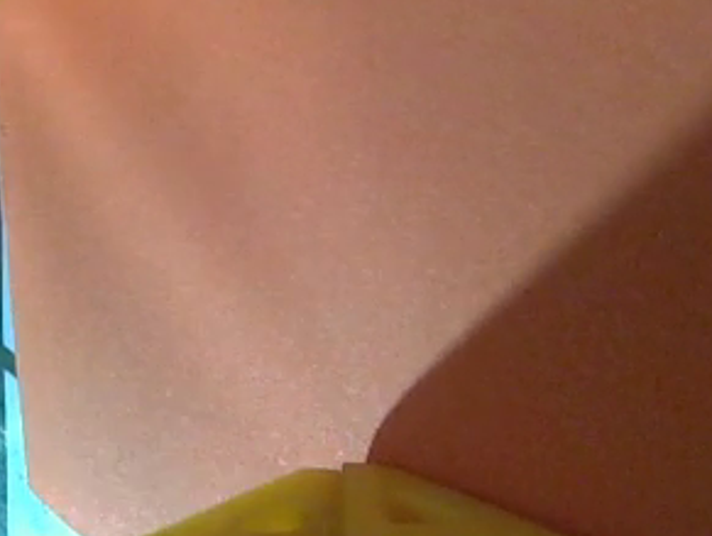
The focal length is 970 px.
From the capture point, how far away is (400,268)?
8.4 centimetres

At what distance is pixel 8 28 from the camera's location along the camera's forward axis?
112mm

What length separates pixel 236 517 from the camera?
81mm

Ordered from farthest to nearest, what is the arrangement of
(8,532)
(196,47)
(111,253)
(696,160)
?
(8,532)
(111,253)
(196,47)
(696,160)

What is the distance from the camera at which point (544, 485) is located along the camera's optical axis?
8.1 cm

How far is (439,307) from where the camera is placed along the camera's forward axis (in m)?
0.083

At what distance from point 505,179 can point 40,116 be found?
0.208 ft

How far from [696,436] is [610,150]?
0.070 feet

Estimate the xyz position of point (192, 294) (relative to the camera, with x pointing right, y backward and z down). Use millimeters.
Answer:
(-18, -104, 3)

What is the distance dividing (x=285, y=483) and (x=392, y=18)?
41 mm

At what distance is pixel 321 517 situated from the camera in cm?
8.1

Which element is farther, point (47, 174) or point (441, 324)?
point (47, 174)

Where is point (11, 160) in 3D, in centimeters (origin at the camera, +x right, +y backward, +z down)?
(-4.4, -12.0, -1.4)

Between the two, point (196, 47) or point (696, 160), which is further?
point (196, 47)

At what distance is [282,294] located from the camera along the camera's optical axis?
3.73 inches

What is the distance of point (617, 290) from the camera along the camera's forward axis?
7.1 cm

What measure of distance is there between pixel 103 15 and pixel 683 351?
67mm

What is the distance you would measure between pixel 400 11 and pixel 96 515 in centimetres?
8.8

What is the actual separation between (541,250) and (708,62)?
0.019 meters

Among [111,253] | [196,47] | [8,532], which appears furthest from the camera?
[8,532]

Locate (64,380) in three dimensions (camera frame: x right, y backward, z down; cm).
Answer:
(-3.8, -12.8, 1.5)

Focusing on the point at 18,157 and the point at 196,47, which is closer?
the point at 196,47

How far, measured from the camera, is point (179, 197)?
0.101 meters
